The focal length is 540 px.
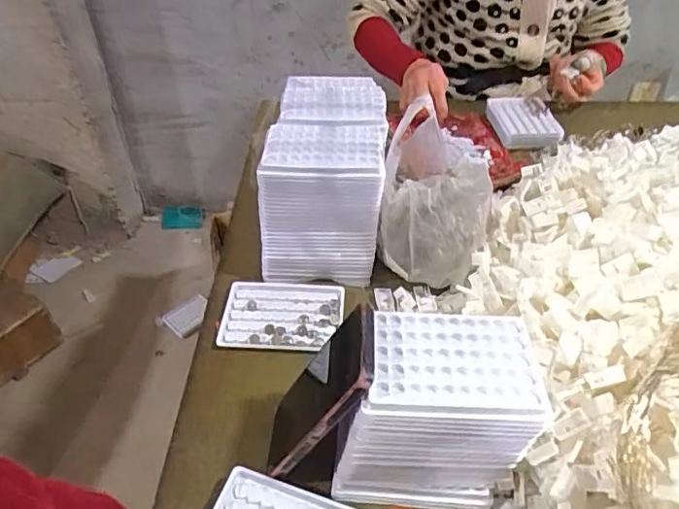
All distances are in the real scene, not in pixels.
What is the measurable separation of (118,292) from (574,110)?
1.275 meters

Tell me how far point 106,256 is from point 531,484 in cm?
148.4

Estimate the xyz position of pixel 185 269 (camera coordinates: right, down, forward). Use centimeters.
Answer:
(-47.5, 4.6, 166.6)

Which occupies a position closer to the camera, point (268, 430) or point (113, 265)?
point (268, 430)

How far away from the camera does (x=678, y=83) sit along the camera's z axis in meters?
1.689

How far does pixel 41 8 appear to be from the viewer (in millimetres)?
1265

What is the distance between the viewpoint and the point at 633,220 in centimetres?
51.7

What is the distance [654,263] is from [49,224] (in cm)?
162.1

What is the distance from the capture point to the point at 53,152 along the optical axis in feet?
4.724

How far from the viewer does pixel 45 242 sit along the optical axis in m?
1.631

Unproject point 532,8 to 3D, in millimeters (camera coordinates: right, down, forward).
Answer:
(357, -455, 1002)

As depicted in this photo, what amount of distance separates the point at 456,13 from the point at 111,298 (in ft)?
3.848

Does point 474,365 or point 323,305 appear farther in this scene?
point 323,305

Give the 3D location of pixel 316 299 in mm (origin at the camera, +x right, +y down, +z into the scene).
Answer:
(-26, 51, 612)

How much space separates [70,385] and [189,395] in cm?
109.8

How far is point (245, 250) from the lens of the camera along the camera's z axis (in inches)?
30.19

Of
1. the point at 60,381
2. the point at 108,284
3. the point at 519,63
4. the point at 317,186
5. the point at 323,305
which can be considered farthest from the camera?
the point at 108,284

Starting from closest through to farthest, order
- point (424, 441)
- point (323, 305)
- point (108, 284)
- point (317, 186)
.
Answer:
point (424, 441) → point (317, 186) → point (323, 305) → point (108, 284)

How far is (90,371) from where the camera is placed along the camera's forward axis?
1435 millimetres

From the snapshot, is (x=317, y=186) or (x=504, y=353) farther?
(x=317, y=186)

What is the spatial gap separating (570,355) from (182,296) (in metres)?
1.348

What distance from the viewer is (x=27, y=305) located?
1.296 m

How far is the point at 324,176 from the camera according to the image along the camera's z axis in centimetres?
53.6
